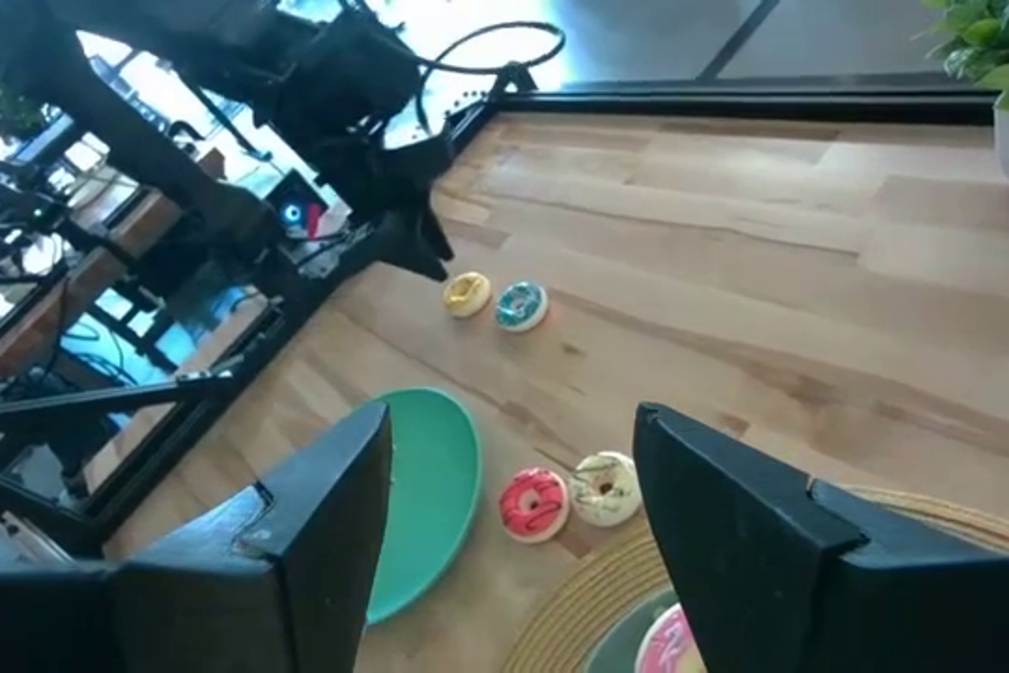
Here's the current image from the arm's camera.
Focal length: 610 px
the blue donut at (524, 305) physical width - 48 millimetres
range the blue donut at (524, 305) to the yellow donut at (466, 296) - 73 millimetres
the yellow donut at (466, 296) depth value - 585 millimetres
